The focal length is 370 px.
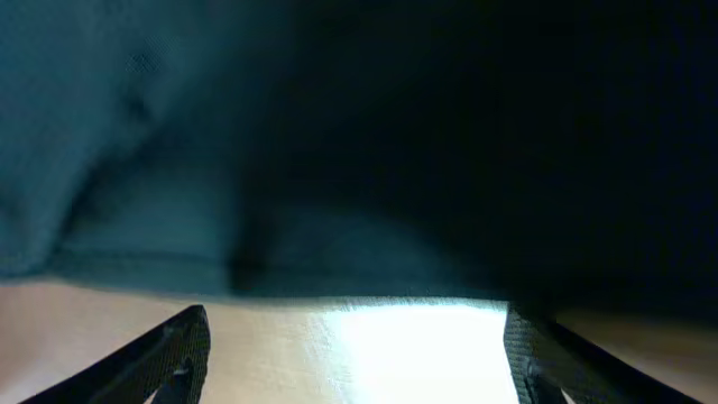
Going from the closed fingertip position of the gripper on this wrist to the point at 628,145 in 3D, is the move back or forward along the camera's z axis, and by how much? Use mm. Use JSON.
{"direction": "back", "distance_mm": 18}

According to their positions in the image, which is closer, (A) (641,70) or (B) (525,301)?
(A) (641,70)

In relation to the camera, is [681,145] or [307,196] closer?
[681,145]

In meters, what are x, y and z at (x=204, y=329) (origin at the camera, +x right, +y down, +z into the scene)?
(-0.039, 0.033, 0.093)

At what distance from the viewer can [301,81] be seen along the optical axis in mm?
101

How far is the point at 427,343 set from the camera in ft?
0.353

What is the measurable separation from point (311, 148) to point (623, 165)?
0.250 feet

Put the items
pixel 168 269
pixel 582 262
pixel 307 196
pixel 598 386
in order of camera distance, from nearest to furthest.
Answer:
pixel 598 386, pixel 582 262, pixel 307 196, pixel 168 269

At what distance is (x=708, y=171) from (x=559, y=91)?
0.033 m

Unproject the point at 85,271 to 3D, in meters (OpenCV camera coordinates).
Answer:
(-0.125, 0.033, 0.167)

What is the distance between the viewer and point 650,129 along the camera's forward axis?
0.244 ft

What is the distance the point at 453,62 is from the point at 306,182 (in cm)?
5.2

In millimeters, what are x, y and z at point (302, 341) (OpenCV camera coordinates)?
(-19, 49, 127)

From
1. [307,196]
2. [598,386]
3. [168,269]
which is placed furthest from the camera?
[168,269]

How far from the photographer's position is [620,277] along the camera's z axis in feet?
0.273

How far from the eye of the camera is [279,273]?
0.399 ft

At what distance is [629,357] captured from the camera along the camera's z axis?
8.7cm

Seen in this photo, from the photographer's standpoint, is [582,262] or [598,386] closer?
[598,386]

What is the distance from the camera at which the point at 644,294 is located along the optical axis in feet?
0.270

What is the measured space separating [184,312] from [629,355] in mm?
107

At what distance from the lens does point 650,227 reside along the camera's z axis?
0.259ft

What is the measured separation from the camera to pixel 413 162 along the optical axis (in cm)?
9.5

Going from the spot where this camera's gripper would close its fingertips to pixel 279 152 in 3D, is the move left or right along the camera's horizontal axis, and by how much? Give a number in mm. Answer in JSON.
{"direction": "left", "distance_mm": 23}

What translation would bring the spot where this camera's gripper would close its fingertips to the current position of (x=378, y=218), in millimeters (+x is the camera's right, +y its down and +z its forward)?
(7, -30, 8)

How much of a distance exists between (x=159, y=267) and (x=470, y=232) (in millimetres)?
122

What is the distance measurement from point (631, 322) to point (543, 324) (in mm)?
25

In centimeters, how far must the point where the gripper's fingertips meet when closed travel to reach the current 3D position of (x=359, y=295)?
1.8
